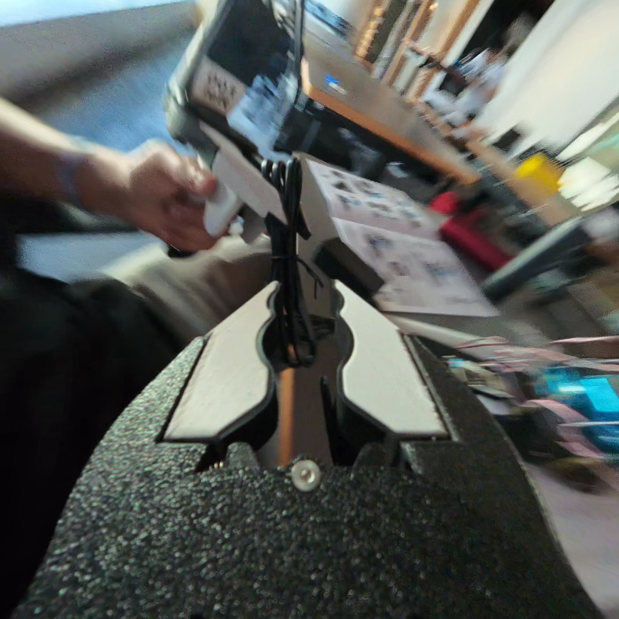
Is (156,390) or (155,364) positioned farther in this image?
(155,364)

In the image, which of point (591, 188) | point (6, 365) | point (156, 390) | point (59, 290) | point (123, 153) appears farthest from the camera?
point (591, 188)

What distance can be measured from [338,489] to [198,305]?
0.357 m

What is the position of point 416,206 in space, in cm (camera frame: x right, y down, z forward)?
(28.1, -27.1, 68.4)

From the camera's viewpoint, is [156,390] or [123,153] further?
[123,153]

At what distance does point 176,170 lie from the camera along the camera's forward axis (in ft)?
0.638

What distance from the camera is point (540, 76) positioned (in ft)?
15.276

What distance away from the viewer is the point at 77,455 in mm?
180

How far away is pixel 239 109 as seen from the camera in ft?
8.089

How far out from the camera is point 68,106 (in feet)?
4.826

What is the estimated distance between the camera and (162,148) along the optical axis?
0.203 meters

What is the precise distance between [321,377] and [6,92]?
2.099 meters

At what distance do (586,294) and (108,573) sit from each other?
493.8 cm

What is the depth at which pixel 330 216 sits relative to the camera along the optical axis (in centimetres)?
47.4

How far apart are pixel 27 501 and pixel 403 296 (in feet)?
1.416

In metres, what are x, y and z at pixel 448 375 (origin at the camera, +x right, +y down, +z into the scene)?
(0.042, 0.020, 0.078)

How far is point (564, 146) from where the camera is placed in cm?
403.1
